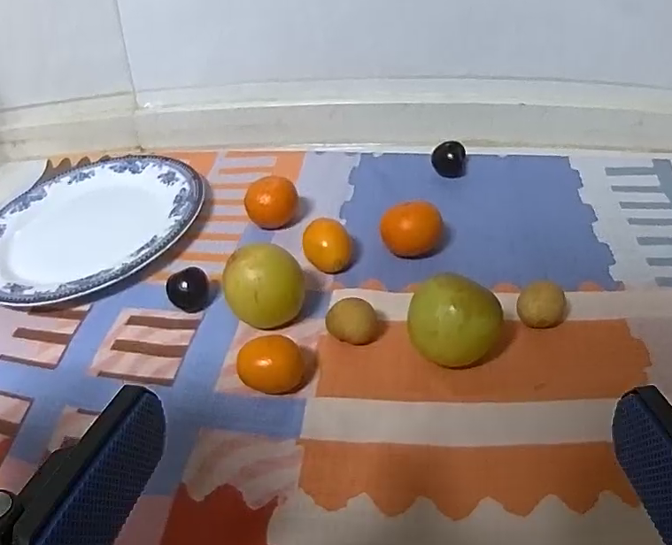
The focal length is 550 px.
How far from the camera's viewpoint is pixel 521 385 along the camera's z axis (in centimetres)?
26.7

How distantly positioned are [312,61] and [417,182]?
0.514 ft

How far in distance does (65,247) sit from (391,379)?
28.8cm

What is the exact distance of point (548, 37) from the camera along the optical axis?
0.426 m

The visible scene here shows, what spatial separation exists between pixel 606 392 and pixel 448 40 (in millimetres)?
333

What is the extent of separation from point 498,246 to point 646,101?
24.2cm

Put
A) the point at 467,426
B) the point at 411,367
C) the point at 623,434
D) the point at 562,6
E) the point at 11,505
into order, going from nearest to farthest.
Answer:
the point at 11,505 → the point at 623,434 → the point at 467,426 → the point at 411,367 → the point at 562,6

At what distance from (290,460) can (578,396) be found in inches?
5.80

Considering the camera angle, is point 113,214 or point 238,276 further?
point 113,214

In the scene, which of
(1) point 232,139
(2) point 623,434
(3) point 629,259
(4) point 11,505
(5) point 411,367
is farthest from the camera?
(1) point 232,139

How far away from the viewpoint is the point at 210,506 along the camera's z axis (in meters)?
0.230

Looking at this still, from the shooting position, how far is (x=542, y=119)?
1.511 ft

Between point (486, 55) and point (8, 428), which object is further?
point (486, 55)

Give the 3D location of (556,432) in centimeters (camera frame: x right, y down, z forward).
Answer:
(10.5, 8.0, 24.2)

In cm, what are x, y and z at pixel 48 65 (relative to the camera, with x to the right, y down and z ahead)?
(-32.5, -21.8, 51.2)

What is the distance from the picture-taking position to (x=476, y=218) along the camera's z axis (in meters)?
0.392

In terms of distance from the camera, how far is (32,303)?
334mm

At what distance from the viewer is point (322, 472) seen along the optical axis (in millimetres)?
241

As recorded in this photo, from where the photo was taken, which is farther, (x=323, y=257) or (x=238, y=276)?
(x=323, y=257)

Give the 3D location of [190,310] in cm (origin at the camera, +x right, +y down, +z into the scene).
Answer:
(-9.2, 2.5, 33.5)

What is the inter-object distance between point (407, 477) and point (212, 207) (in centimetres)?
28.0

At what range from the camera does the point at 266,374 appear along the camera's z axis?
0.272m

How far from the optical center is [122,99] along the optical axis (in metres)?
0.528
